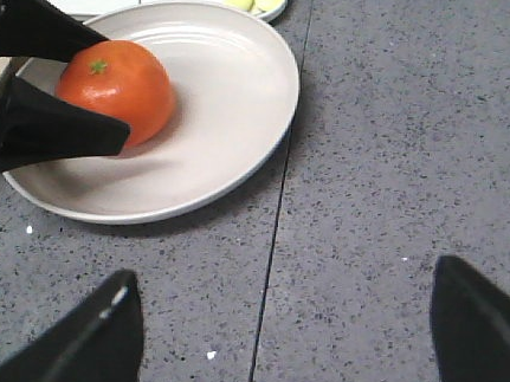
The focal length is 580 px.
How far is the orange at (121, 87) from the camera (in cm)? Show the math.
Actual size ≈ 6.7 cm
Edge pixels: (77, 54), (166, 121)
Size in the image = √((166 − 77)² + (121 − 54)²) = 111 px
Distance = focal length × actual size ÷ size in the image = 580 × 6.7 ÷ 111 = 35.0 cm
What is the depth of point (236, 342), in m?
0.293
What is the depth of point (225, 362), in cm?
28.6
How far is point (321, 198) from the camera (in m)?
0.346
